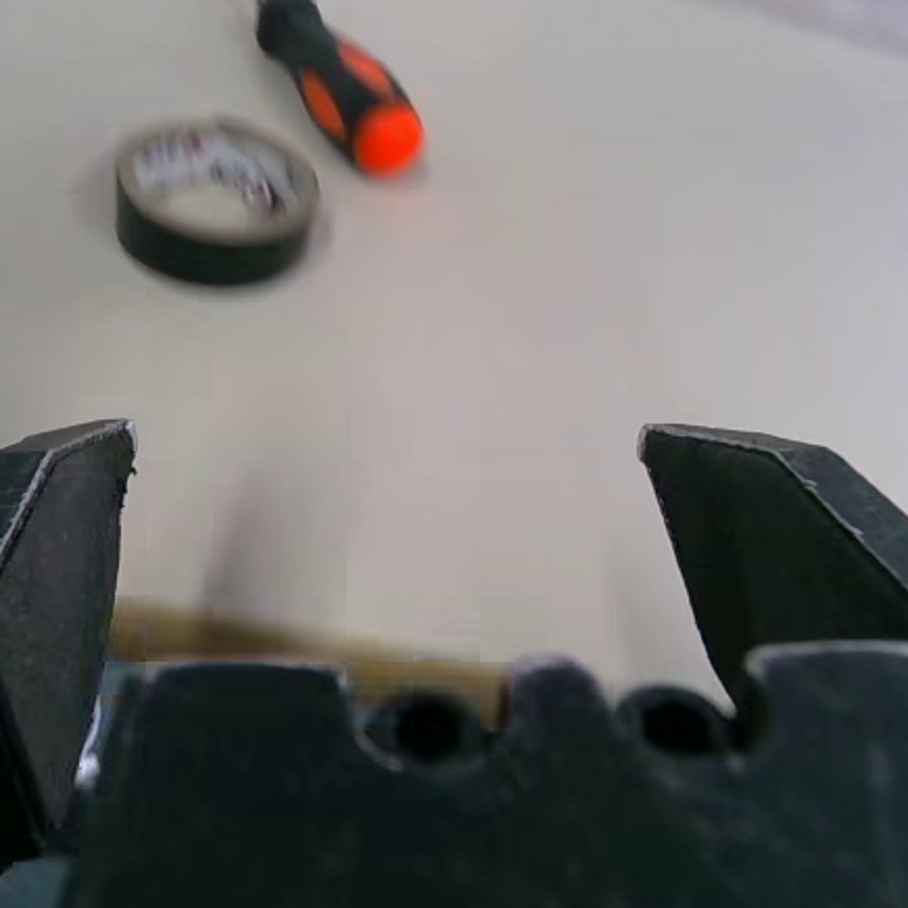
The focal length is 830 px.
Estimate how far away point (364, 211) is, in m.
0.228
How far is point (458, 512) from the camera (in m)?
0.169
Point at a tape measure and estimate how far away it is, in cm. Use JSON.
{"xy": [213, 199], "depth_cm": 20.5}
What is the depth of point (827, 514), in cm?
6.8
